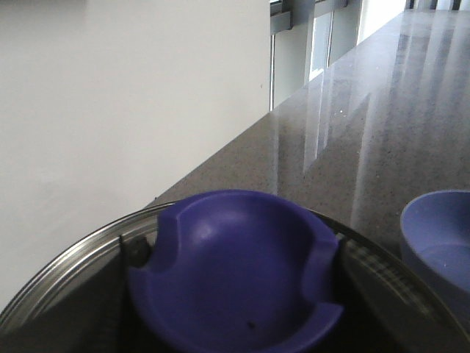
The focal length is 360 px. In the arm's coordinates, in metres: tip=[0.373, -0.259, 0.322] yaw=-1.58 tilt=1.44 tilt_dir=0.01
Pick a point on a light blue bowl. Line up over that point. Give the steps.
Light blue bowl: at (435, 242)
Where the gripper would land: (234, 264)
Error right in the image ≈ 0.193 m
Error up in the image ≈ 0.206 m
Image right, in the arm's axes = (cos(yaw), sin(yaw)) = (cos(-1.58), sin(-1.58)) = (-0.009, -1.000)
Image up, in the arm's axes = (-sin(yaw), cos(yaw)) = (1.000, -0.009)
Move = error right × image right + error up × image up = 0.193 × (-0.009, -1.000) + 0.206 × (1.000, -0.009) = (0.204, -0.195) m
Goal = tip + move = (0.373, -0.259) + (0.204, -0.195) = (0.577, -0.454) m
Length of the move = √(0.204² + (-0.195)²) = 0.282 m
Already lined up (within 0.02 m)? 0.282 ≥ 0.02, so no
